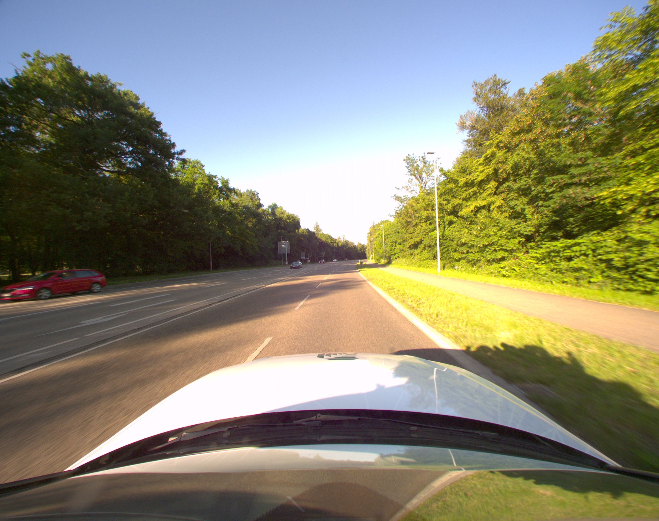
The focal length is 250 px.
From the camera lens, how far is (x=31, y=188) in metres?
16.8

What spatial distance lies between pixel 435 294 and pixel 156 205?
22733mm

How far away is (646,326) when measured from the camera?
16.4 feet

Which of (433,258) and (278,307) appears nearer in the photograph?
(278,307)

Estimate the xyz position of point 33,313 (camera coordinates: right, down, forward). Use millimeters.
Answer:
(-10400, 1857, 8527)

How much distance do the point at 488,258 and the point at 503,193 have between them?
7688 millimetres

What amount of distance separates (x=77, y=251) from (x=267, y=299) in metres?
24.1

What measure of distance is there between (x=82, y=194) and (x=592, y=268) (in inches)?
1130

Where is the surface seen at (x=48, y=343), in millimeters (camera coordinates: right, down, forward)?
(-5655, 1652, 4884)

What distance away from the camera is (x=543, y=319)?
6004 millimetres

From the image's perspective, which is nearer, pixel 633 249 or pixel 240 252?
pixel 633 249

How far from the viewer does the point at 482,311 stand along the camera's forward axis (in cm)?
718

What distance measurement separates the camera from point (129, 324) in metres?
6.39

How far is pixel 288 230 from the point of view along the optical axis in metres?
76.3

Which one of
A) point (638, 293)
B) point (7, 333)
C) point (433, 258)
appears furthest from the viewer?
point (433, 258)

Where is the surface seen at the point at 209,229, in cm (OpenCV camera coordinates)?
(-1250, -289, 2483)

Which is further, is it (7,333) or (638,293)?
(638,293)

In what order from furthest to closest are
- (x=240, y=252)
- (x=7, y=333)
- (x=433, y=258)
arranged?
(x=240, y=252) > (x=433, y=258) > (x=7, y=333)

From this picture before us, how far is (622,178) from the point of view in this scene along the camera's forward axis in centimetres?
867

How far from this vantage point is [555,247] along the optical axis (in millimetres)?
10534

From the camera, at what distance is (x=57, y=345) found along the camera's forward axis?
4804 millimetres

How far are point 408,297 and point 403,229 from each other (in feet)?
125

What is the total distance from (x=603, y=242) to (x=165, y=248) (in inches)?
1520
